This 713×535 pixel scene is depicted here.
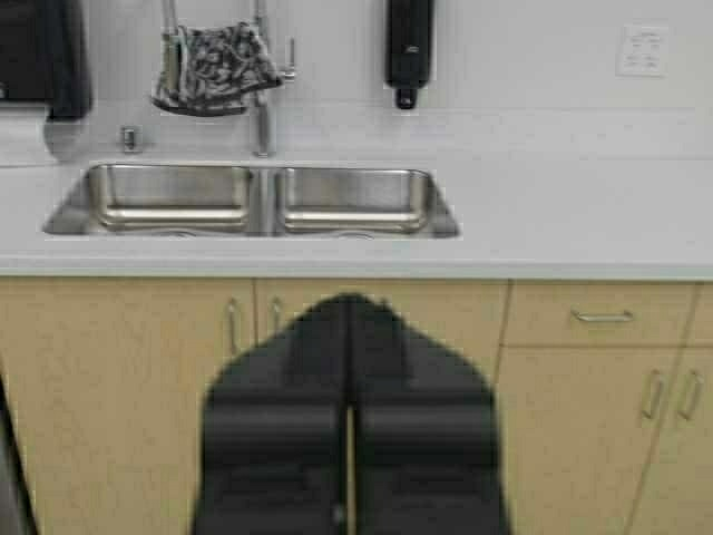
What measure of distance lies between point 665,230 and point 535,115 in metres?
0.448

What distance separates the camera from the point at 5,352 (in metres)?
1.235

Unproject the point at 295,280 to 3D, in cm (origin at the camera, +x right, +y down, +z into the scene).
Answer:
(-10.2, -1.5, 118.8)

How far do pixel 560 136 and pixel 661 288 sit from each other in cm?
54.2

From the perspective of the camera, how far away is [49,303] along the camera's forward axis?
1.191m

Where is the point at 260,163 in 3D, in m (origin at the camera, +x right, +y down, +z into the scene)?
(-0.206, -0.262, 1.537)

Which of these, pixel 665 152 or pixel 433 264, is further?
pixel 665 152

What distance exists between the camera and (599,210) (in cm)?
139.0

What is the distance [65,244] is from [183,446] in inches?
16.77

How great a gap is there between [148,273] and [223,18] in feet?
2.088

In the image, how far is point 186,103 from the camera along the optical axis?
4.612 feet

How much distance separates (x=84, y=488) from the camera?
1385mm

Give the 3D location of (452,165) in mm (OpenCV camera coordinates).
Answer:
(197, -263, 1574)

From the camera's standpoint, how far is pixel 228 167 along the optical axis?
5.006 ft

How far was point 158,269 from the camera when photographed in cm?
114.6

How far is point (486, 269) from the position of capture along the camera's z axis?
1185 mm

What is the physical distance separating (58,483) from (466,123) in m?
1.102

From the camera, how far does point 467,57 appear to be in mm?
1566

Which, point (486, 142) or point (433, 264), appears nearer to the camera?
point (433, 264)

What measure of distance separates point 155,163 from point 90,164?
125mm
